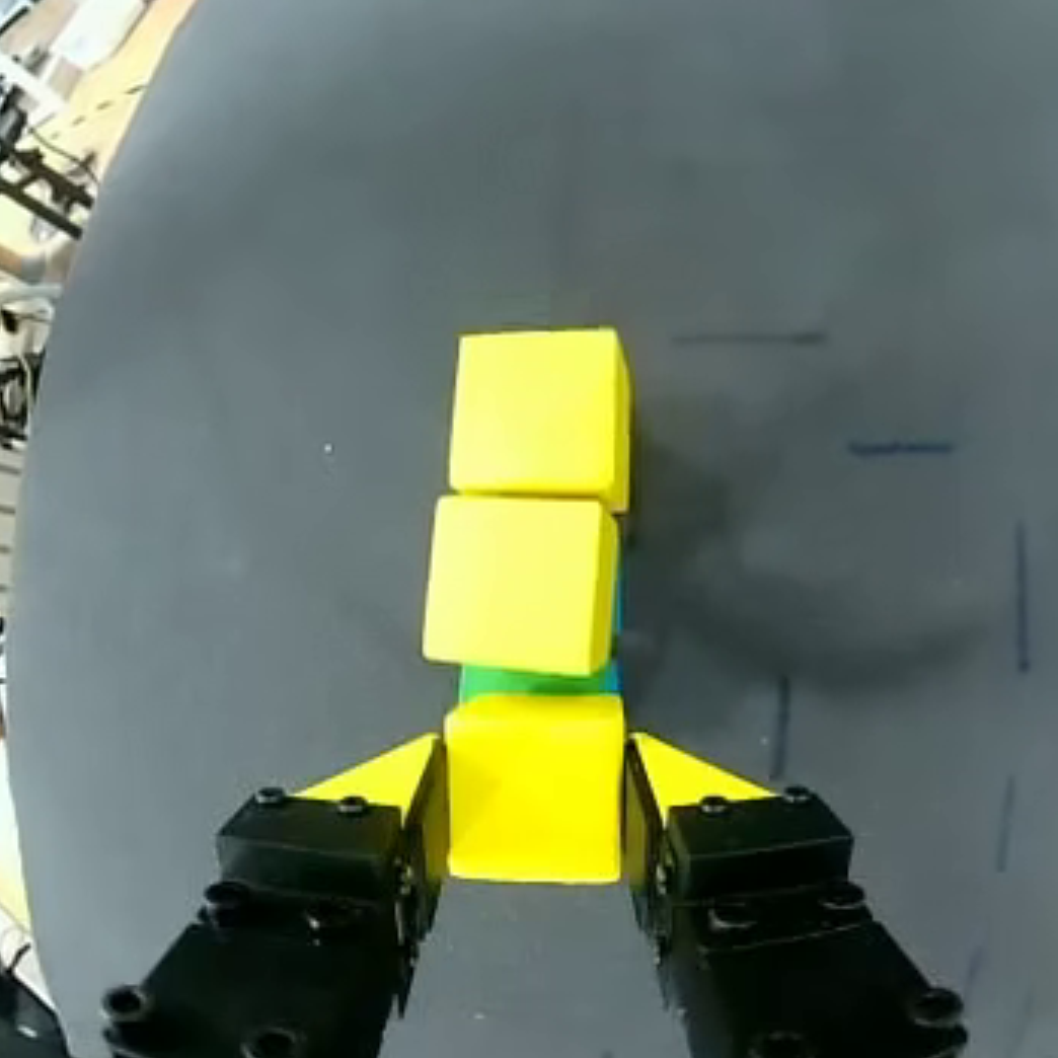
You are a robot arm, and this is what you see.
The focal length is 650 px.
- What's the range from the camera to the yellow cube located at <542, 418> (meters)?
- 0.115 m or so.
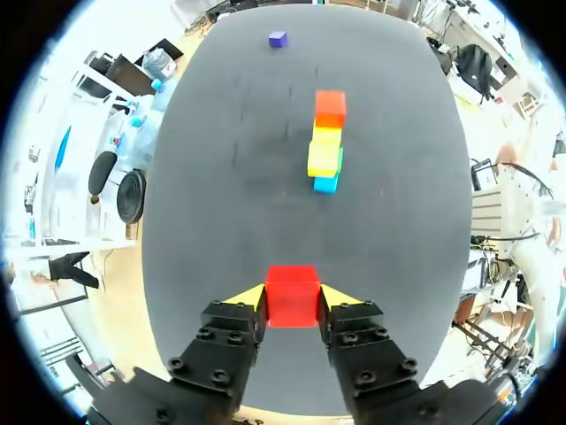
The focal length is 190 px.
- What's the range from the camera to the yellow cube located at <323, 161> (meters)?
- 0.187 m or so.
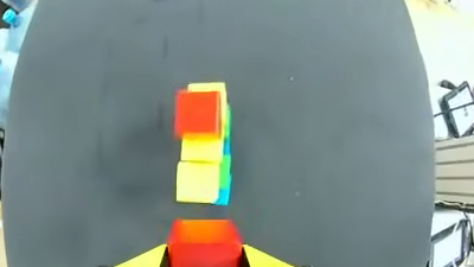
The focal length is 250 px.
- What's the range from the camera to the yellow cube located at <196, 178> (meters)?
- 0.194 m or so.
